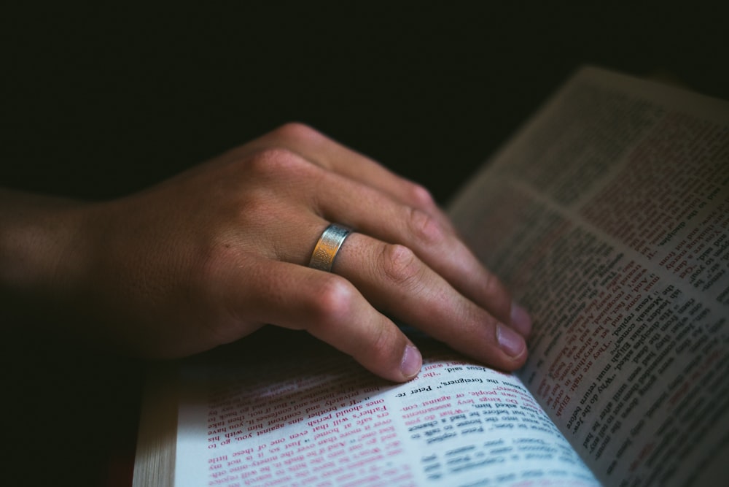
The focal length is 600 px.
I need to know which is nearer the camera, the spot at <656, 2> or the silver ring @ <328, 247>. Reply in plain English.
The silver ring @ <328, 247>.

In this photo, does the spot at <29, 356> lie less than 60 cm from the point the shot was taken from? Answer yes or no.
Yes.

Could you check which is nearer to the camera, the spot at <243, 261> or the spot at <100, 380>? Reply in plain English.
The spot at <243, 261> is closest.

